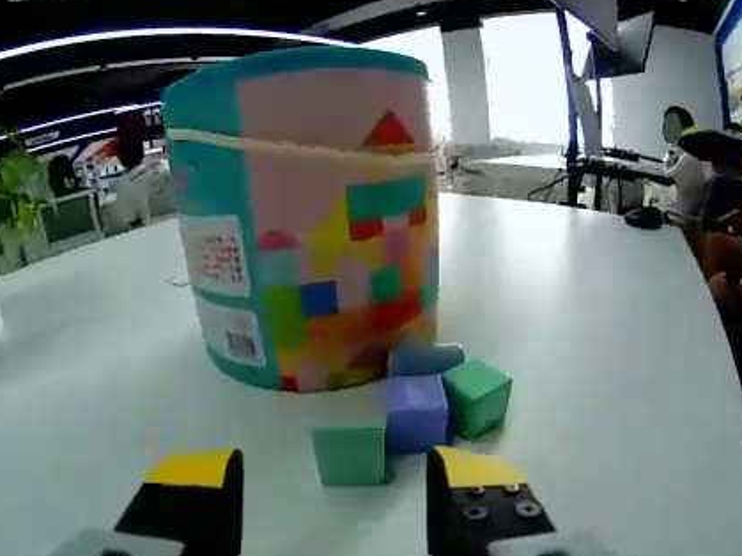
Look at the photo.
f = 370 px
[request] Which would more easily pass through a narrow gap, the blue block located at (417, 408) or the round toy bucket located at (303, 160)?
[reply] the blue block
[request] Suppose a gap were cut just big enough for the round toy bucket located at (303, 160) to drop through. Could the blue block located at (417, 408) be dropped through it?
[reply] yes
